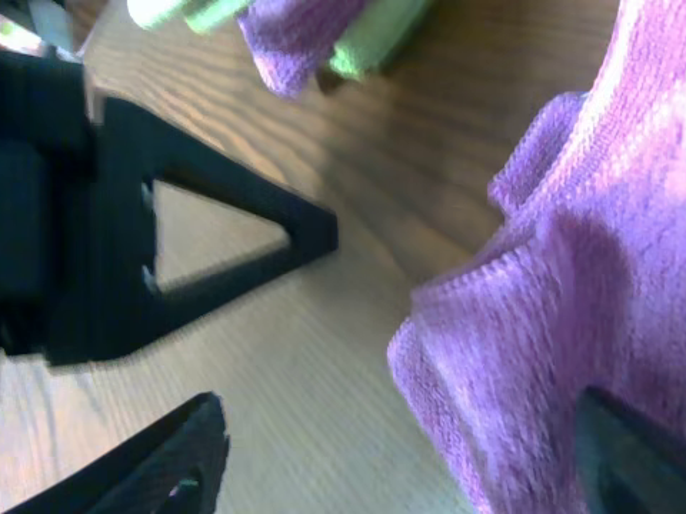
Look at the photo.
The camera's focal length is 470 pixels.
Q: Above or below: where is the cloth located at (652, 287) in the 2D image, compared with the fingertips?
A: Above.
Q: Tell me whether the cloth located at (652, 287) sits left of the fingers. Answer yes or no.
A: No.
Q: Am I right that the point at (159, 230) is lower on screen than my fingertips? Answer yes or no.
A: No.
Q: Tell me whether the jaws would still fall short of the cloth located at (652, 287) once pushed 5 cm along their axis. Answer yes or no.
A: No.
